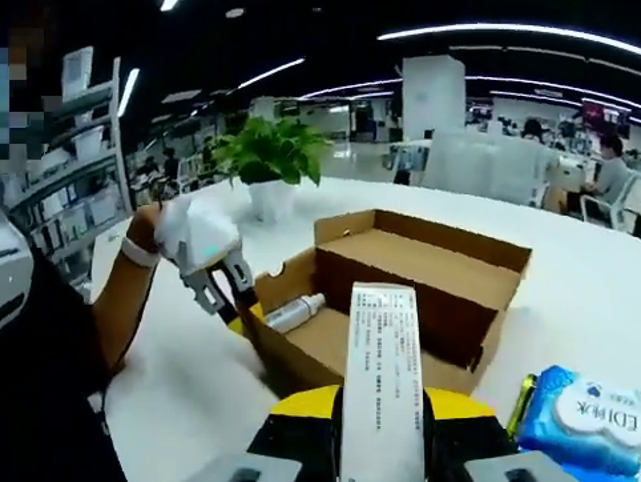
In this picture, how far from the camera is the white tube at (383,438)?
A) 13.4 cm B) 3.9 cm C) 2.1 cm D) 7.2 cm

D

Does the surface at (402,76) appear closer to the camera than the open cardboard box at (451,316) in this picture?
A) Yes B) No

B

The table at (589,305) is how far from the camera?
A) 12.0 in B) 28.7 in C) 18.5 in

A

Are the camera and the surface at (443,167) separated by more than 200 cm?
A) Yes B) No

B

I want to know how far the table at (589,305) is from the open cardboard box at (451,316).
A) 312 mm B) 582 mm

A

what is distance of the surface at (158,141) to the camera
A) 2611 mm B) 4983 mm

B

